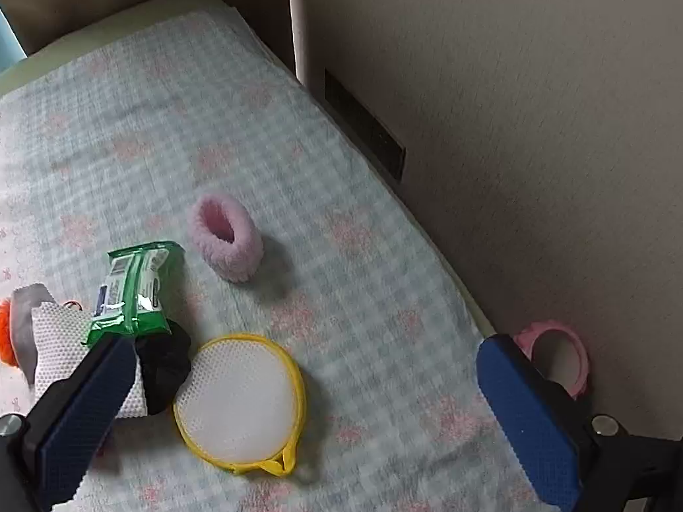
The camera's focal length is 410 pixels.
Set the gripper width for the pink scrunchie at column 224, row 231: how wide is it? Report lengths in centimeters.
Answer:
Somewhere near 5.1 centimeters.
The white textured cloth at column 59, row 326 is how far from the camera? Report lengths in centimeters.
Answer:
About 29.3 centimeters.
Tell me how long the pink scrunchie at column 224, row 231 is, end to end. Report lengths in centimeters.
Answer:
Best guess, 8.1 centimeters.
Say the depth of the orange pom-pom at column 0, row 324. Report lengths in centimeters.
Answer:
The orange pom-pom at column 0, row 324 sits about 29.3 centimeters away.
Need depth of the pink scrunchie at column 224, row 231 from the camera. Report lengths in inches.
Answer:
I'd estimate 13.7 inches.
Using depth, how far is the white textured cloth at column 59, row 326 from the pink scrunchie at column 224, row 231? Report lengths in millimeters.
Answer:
Close to 171 millimeters.
